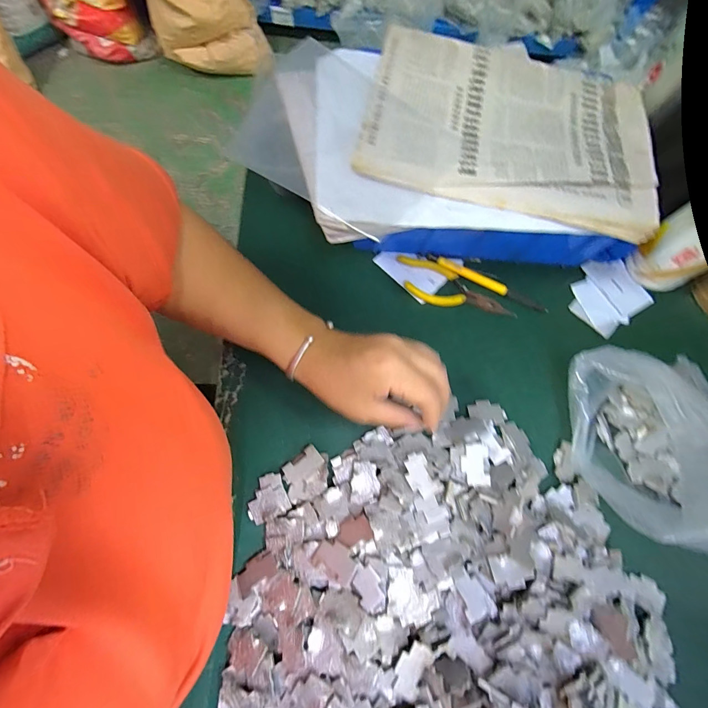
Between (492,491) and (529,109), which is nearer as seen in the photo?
(492,491)

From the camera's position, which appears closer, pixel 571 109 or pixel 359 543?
pixel 359 543

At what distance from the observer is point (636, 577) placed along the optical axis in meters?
0.318

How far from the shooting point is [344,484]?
319 millimetres

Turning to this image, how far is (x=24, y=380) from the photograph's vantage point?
0.120m

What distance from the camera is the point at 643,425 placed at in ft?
1.140

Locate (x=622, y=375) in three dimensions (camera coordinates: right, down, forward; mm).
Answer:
(240, 19, 311)

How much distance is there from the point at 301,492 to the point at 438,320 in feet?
0.735

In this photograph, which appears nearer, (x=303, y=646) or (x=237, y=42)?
(x=303, y=646)

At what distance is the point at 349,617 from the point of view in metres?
0.268

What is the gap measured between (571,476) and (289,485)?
26.7 cm

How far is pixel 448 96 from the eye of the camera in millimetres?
345

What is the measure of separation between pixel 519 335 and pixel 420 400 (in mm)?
186

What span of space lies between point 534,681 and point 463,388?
0.785 ft

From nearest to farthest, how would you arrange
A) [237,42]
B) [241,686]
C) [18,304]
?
1. [18,304]
2. [241,686]
3. [237,42]

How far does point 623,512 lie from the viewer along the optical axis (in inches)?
10.82

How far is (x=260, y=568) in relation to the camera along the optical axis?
290 mm

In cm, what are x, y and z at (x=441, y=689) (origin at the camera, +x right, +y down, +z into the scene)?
(6.5, 25.1, 26.0)

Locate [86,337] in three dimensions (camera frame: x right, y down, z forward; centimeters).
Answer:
(-10.9, -0.7, 14.2)

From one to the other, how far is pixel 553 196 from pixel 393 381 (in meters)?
0.230

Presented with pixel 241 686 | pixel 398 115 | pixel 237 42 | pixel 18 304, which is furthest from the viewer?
pixel 237 42

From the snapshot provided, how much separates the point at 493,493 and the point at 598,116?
38.3 cm

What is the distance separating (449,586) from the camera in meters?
0.295
